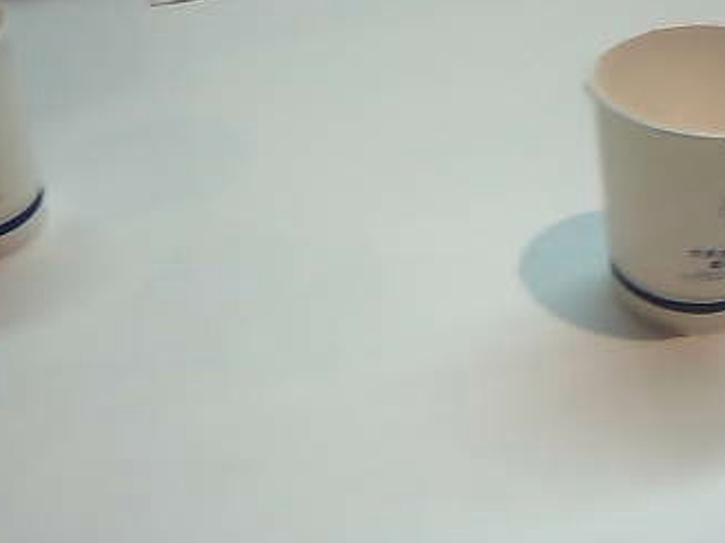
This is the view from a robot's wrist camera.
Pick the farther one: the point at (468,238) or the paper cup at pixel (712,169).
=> The point at (468,238).
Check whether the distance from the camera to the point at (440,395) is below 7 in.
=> No.
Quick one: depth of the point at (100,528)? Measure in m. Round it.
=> About 0.30 m.
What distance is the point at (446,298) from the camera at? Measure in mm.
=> About 361 mm.
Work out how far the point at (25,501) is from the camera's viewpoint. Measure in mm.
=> About 310 mm.
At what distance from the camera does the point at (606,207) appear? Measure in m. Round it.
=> About 0.33 m.
